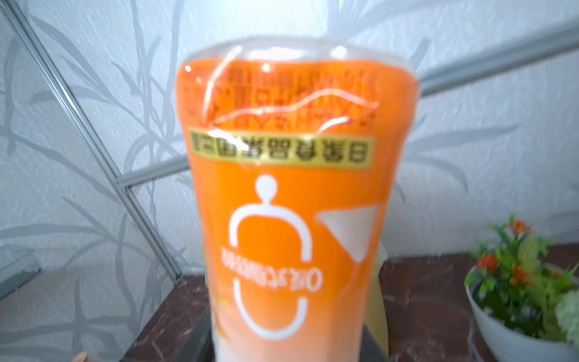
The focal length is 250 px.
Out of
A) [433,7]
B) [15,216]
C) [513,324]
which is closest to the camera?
[513,324]

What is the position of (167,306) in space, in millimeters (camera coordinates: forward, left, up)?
(789, 396, -379)

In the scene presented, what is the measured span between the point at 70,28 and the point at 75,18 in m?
0.03

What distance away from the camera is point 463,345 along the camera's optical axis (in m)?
0.44

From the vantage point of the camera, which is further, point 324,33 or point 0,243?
point 0,243

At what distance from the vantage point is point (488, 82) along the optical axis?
458 mm

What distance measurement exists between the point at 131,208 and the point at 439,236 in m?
0.93

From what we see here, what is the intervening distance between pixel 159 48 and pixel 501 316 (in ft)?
2.69

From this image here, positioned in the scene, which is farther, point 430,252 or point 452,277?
point 430,252

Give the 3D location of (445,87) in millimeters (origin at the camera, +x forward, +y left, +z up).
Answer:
(471, -290, 164)

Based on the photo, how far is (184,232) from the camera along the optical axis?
2.802 feet

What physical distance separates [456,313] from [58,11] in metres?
1.13

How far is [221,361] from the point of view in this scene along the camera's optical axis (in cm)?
6.3

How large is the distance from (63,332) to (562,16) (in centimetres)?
121.5

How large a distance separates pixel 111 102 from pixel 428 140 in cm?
84.0

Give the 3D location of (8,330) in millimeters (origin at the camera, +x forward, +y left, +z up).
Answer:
(543, 652, -324)

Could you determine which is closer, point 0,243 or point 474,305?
point 474,305

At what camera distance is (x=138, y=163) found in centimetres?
76.3

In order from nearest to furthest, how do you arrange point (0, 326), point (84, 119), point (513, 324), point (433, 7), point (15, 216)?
1. point (513, 324)
2. point (433, 7)
3. point (0, 326)
4. point (15, 216)
5. point (84, 119)

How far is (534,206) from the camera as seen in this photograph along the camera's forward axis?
21.03 inches

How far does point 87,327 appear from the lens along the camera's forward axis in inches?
26.79

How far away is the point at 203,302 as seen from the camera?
0.75 m

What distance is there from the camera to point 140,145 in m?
0.73
